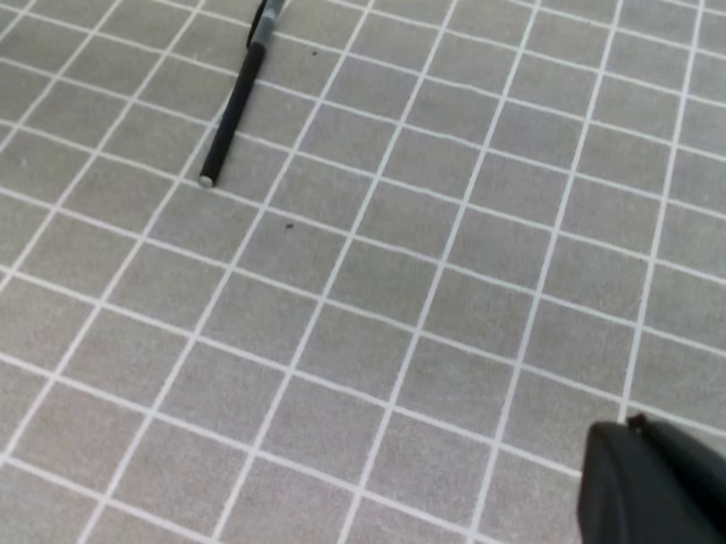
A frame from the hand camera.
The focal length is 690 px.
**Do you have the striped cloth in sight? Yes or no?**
no

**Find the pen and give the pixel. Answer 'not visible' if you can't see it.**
(235, 102)

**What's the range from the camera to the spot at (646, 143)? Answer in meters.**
0.387 meters

